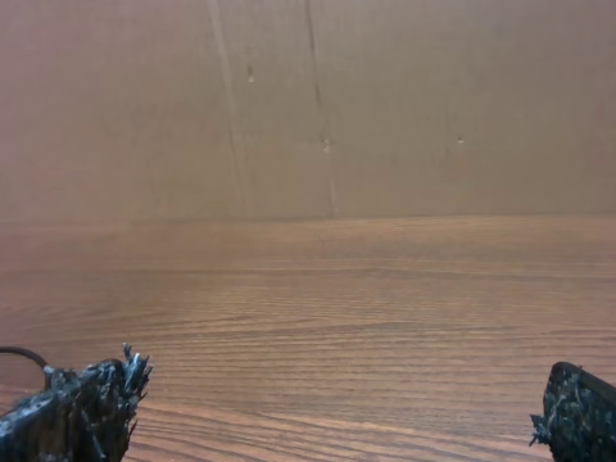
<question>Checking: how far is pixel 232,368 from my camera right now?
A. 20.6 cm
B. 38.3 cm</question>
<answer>B</answer>
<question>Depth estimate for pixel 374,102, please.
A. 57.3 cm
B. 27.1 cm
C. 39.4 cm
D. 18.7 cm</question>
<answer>A</answer>
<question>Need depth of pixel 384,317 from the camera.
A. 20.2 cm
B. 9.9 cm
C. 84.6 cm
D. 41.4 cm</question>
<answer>D</answer>
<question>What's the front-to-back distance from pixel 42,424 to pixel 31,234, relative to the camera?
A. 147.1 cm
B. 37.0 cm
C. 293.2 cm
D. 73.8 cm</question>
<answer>D</answer>
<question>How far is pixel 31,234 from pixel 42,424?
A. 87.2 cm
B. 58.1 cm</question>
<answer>A</answer>
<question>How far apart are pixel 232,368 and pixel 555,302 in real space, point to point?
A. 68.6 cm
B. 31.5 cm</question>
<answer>B</answer>
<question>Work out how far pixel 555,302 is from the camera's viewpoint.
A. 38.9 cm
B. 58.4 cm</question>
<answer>A</answer>
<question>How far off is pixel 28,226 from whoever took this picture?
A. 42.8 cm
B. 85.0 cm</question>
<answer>B</answer>
